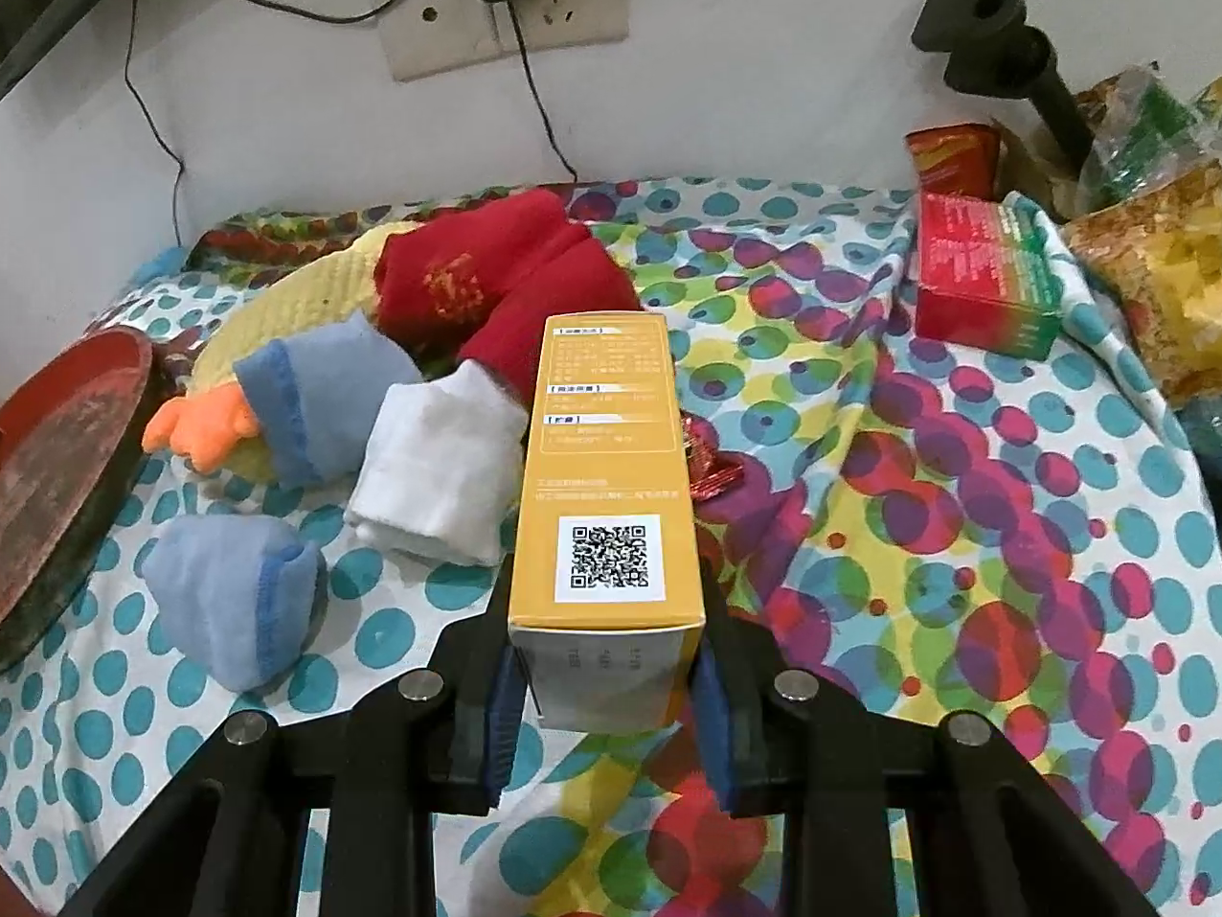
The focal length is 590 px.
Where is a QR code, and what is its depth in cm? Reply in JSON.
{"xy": [608, 557], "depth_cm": 9.3}
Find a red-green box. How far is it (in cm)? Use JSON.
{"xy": [986, 280], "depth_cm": 23.0}
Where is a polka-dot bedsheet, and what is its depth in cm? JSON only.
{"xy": [949, 526], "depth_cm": 18.3}
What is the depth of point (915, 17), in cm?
27.4
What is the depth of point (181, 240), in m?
0.473
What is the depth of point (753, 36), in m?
0.310
